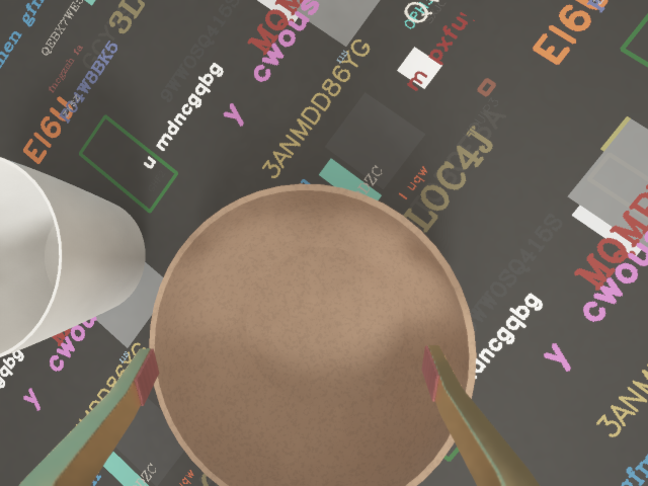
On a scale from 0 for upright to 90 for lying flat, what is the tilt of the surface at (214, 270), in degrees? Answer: 26 degrees.
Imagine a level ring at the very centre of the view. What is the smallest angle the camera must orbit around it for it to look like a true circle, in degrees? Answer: 10 degrees.
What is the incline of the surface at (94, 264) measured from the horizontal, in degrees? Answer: 82 degrees.
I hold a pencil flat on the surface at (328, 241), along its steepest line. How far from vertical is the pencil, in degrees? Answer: 49 degrees.
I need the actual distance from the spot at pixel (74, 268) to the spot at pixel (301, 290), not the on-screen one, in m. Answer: 0.12 m.
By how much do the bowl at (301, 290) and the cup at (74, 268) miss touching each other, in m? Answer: 0.04 m.
